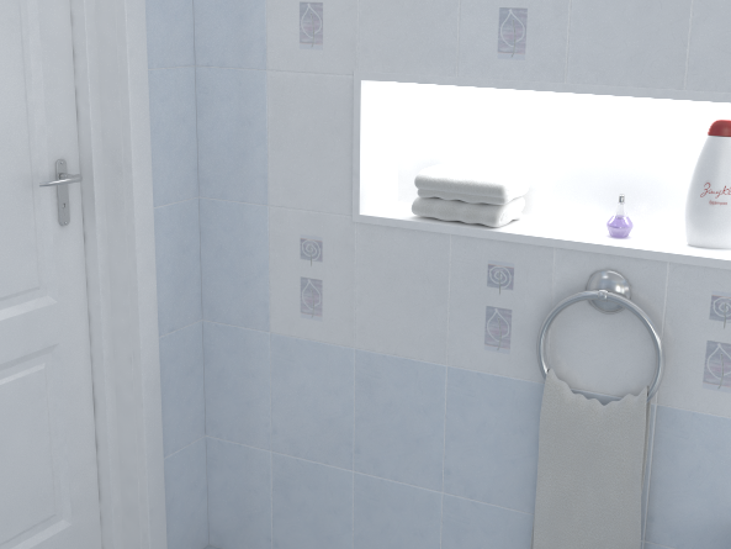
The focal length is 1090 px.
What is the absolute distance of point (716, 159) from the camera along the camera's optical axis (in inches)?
89.7

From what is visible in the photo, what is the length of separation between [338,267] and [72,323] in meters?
0.66

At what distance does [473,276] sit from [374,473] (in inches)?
23.9

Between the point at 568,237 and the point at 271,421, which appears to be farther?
the point at 271,421

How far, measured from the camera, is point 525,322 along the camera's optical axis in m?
2.48

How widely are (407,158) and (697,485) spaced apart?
3.45 feet

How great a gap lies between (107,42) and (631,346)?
1.37 meters

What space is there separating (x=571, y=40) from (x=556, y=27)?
4 centimetres

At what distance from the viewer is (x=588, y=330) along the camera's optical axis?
7.91 feet

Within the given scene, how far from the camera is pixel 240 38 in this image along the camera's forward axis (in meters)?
2.69

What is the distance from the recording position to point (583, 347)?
2.43 metres

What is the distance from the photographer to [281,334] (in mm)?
2825

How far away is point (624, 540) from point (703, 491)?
21 cm

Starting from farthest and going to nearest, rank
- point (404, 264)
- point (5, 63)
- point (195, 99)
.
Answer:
point (195, 99) > point (404, 264) > point (5, 63)

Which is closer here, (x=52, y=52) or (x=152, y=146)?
(x=52, y=52)

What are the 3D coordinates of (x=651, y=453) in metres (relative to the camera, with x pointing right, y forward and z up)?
(0.64, 2.40, -0.40)

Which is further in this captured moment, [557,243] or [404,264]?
[404,264]

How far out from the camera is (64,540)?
9.00 feet

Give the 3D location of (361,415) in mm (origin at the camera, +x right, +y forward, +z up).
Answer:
(-9, 2756, -355)

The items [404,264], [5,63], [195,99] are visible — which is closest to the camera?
[5,63]

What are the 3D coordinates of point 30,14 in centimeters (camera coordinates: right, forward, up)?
(-73, 244, 57)

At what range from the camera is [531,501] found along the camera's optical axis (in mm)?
2571

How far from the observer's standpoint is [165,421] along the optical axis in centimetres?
286
